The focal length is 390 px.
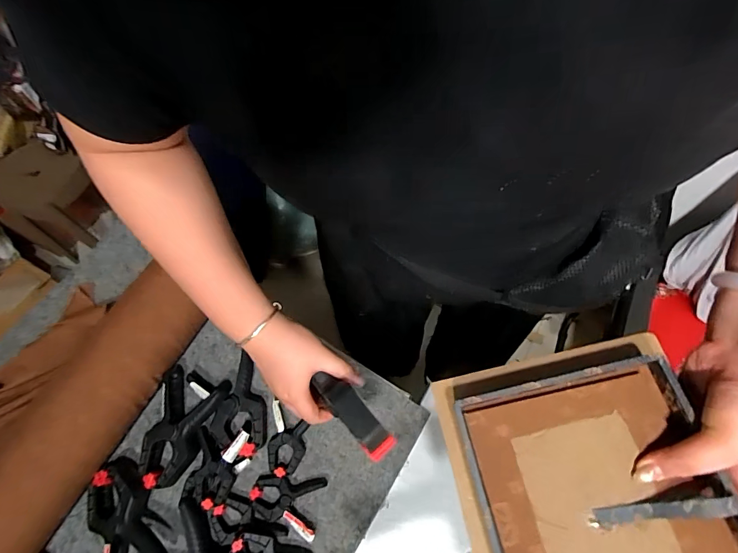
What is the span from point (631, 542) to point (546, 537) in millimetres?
58

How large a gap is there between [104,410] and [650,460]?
0.654 metres

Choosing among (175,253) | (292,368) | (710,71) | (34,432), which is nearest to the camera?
(710,71)

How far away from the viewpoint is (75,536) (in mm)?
591

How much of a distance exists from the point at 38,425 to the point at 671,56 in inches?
28.85

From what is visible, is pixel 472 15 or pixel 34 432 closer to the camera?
pixel 472 15

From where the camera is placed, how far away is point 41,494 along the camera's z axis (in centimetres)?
52.4

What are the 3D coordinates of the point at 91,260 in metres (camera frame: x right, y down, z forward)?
(-0.561, -0.032, 0.787)

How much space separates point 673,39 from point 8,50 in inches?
71.42

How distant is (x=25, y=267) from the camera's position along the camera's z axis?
4.726 ft

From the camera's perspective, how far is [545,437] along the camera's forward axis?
12.85 inches

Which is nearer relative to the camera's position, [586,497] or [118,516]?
[586,497]

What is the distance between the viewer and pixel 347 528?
1.876 feet

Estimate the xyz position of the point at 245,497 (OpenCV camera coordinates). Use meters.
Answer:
(-0.187, 0.336, 0.591)

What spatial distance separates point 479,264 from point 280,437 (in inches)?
17.41

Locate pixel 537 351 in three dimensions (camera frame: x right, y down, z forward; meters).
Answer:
(0.612, 0.274, 1.417)

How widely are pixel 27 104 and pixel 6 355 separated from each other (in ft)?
3.240

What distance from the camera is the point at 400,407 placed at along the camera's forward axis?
0.637 metres

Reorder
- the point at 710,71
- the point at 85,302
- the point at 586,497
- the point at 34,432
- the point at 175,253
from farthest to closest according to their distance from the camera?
the point at 85,302 > the point at 34,432 > the point at 175,253 > the point at 586,497 > the point at 710,71

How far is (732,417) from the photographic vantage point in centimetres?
27.0

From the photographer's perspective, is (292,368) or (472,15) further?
(292,368)

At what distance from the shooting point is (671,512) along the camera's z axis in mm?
277

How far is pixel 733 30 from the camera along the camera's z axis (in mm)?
141
